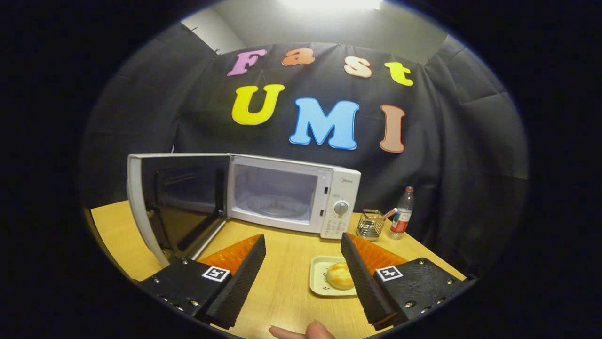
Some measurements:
the red cap at (409, 189) depth estimate:
43.7 cm
viewer distance to the small pale square plate at (321, 278):
24.6 cm
the pale wooden table at (282, 282) camera distance:
22.6 cm
the spot at (367, 226) camera distance:
44.4 cm
estimated 3D distance, the pale wooden table at (282, 282) to the small pale square plate at (321, 278):
8.0 cm
Euclidean the spot at (373, 128)–the red cap at (409, 189):
42.8 cm
point-to-point distance the spot at (426, 195)–the spot at (254, 117):
108.4 cm
extra camera distance the spot at (426, 195) compared to the spot at (350, 259):
55.3 cm
